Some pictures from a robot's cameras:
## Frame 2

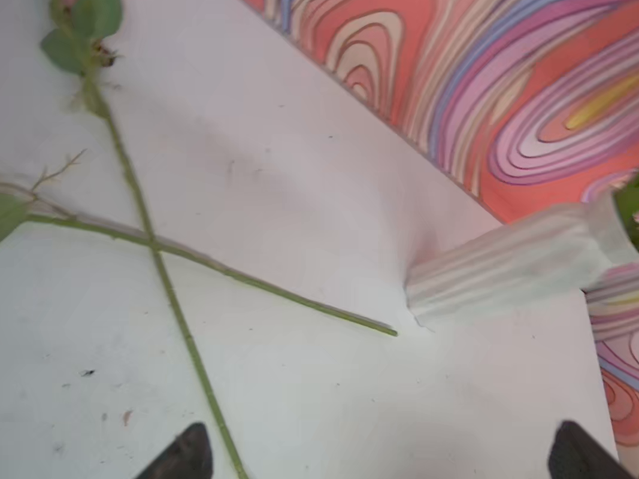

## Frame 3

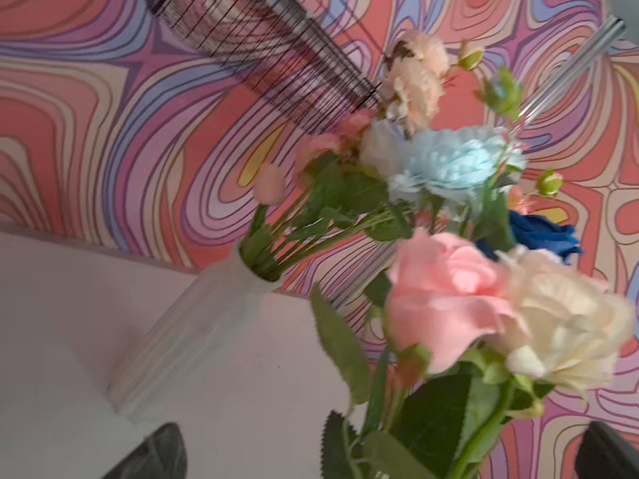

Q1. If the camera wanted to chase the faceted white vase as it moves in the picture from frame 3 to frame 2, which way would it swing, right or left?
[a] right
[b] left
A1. [a]

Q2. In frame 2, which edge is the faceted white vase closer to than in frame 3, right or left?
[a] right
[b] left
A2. [a]

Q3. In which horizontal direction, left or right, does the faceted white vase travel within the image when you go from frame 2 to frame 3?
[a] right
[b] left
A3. [b]

